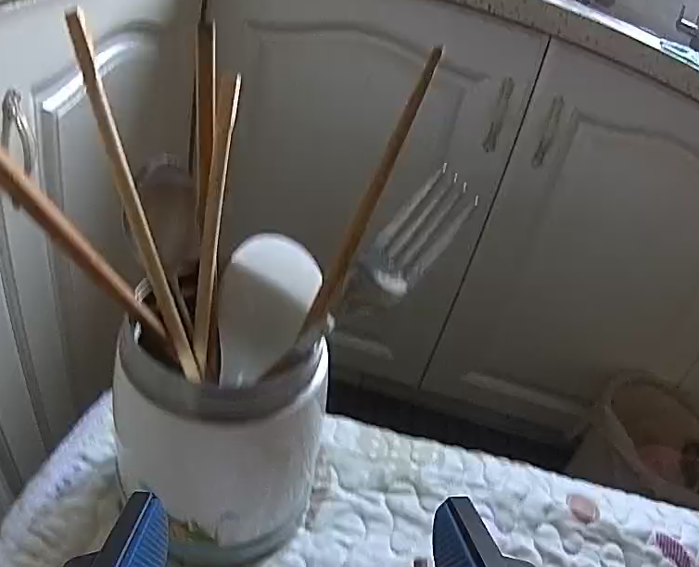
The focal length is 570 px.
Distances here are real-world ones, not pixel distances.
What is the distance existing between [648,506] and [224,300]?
1.073ft

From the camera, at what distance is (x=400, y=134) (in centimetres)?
20.7

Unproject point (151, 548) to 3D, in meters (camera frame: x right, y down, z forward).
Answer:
(-0.039, 0.052, 0.099)

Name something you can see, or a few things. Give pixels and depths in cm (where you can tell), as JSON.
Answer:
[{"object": "white spoon", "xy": [264, 305], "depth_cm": 25.0}, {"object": "fork", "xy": [413, 231]}]

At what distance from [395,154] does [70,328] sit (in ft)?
1.734

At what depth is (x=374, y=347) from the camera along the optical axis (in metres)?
1.014

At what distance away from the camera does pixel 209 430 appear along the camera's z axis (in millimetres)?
203

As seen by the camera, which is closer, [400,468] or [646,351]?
[400,468]

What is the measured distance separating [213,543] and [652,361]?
0.891 meters

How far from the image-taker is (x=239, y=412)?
0.205 metres

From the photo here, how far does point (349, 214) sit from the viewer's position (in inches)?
34.39

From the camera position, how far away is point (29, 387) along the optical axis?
20.95 inches

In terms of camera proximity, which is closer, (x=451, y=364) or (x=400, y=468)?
(x=400, y=468)

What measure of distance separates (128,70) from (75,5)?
14.9 centimetres

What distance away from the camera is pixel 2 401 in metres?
0.478

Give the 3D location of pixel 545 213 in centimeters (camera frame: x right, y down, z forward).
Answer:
(28.8, -10.9, 80.8)

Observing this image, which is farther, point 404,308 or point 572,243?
point 404,308

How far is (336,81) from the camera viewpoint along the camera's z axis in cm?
75.9
